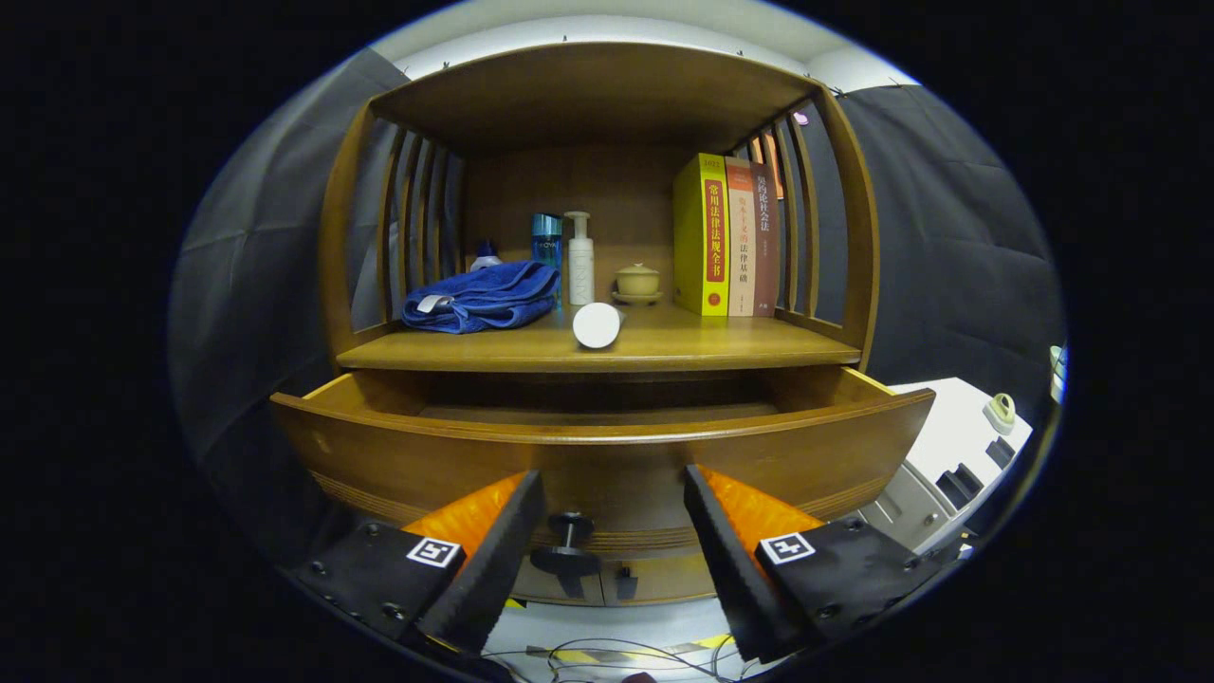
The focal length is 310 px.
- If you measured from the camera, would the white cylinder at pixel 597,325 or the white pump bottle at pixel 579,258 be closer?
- It's the white cylinder.
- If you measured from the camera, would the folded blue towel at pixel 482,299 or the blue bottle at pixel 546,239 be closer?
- It's the folded blue towel.
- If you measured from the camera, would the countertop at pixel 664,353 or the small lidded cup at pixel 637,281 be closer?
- It's the countertop.
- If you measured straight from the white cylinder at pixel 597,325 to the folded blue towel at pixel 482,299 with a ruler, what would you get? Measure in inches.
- I get 6.1 inches.
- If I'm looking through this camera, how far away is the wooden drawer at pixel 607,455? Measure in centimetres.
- About 14.1 centimetres from the camera.
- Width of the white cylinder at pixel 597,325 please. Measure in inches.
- My estimate is 1.4 inches.
